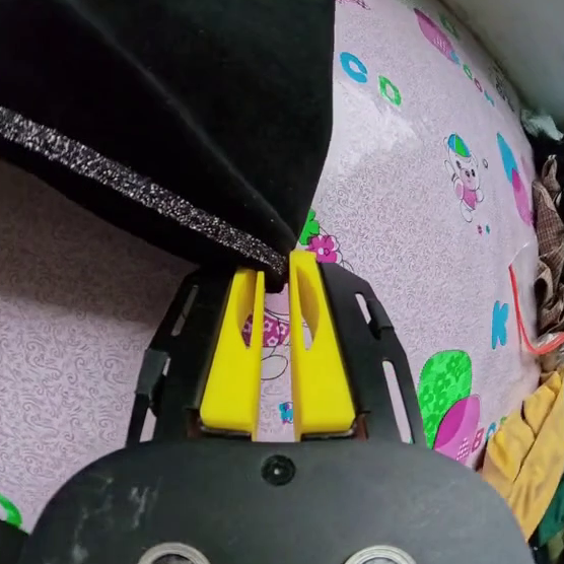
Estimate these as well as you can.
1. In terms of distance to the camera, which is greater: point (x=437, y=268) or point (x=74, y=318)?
point (x=437, y=268)
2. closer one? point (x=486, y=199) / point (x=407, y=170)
point (x=407, y=170)
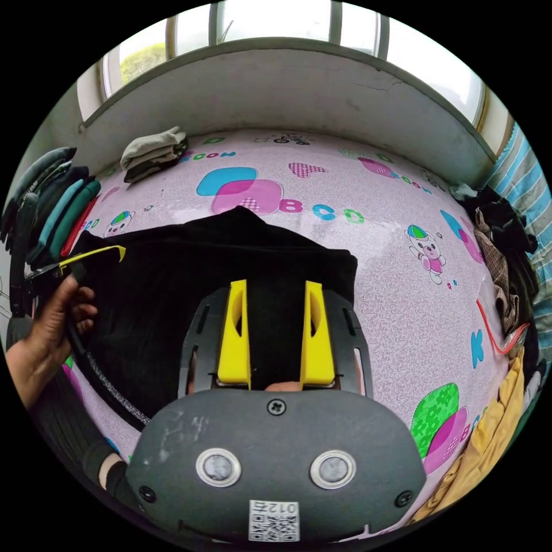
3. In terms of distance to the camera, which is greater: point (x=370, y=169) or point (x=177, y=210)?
point (x=370, y=169)
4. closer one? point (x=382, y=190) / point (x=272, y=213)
point (x=272, y=213)
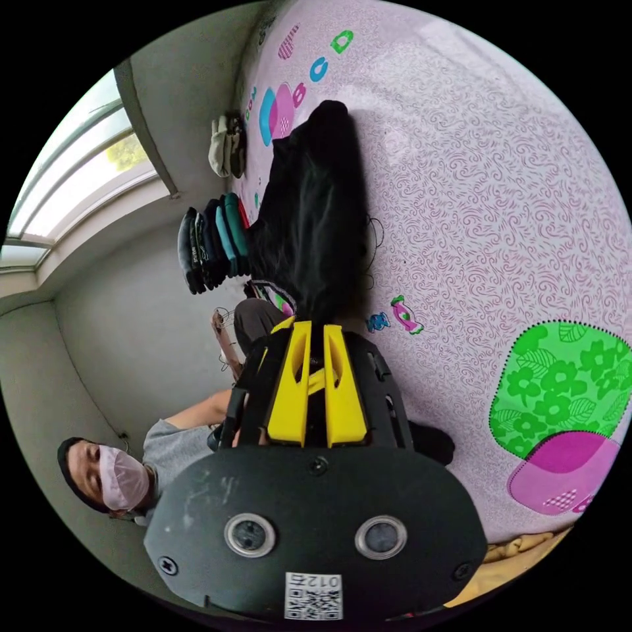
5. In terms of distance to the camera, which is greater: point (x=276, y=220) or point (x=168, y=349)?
point (x=168, y=349)
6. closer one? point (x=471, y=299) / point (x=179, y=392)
point (x=471, y=299)
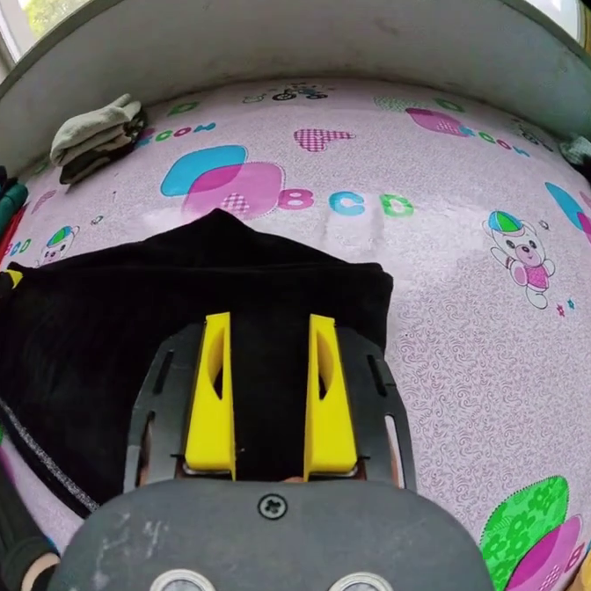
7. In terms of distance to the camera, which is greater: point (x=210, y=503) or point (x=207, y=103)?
point (x=207, y=103)
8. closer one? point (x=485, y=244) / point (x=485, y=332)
point (x=485, y=332)
